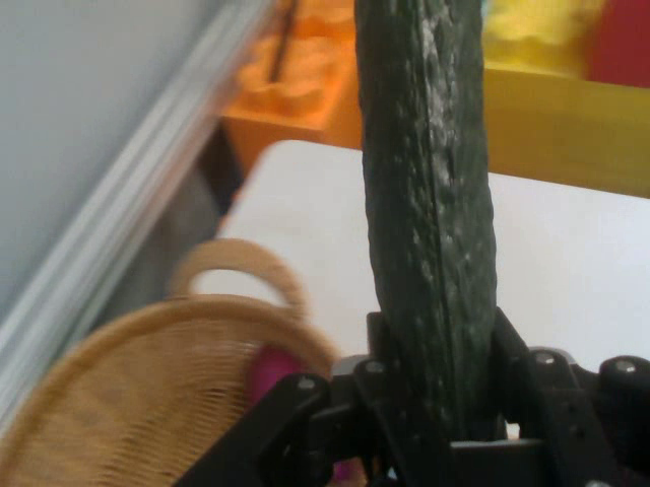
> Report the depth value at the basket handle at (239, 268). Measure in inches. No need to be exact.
Roughly 21 in.
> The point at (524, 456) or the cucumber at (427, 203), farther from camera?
The cucumber at (427, 203) is further.
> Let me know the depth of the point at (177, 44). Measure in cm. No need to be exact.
I'd estimate 74 cm.
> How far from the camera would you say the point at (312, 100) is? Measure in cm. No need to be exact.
It's 83 cm away.
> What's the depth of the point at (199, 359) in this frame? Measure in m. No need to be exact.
Depth: 0.49 m.
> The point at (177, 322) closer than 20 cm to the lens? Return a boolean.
False
